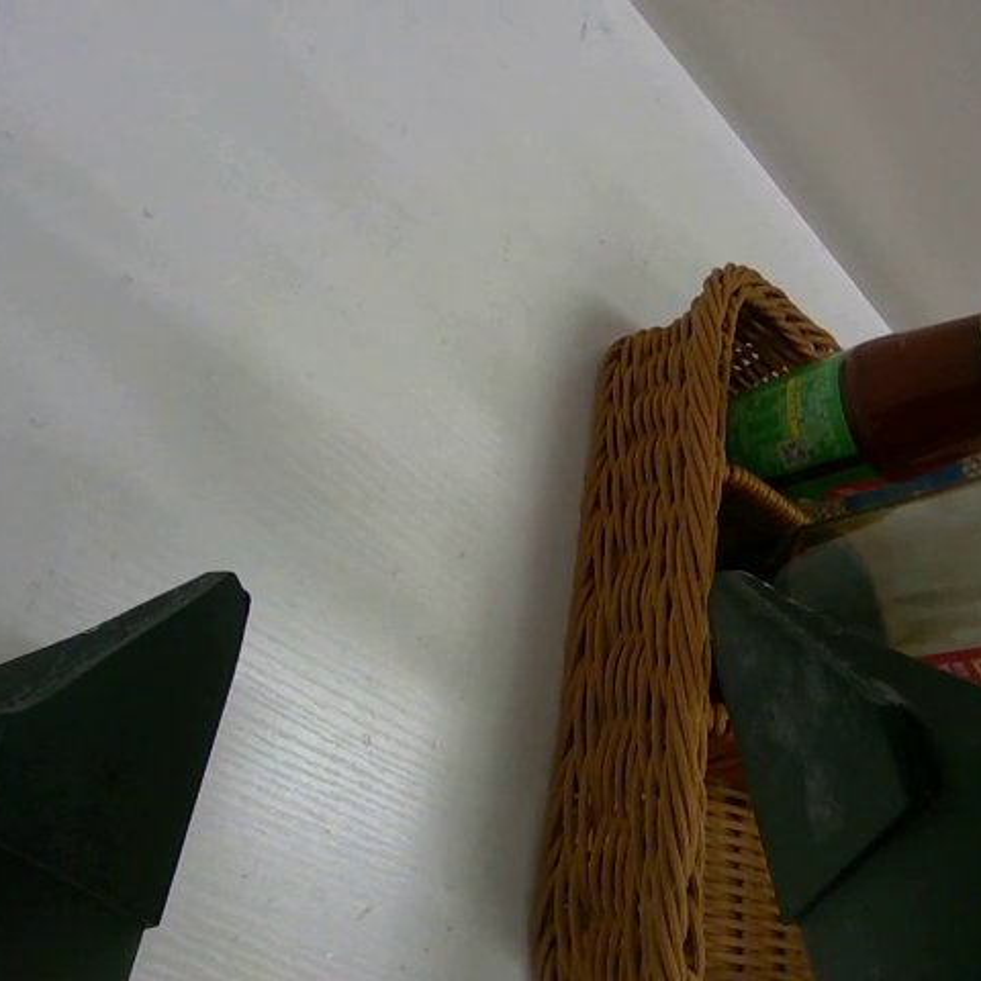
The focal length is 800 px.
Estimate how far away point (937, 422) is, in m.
0.260
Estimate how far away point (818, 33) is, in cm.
47.7
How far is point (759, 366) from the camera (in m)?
0.359
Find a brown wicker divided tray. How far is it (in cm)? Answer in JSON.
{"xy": [657, 883], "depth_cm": 21.2}
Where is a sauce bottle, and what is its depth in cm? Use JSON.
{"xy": [896, 407], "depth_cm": 26.5}
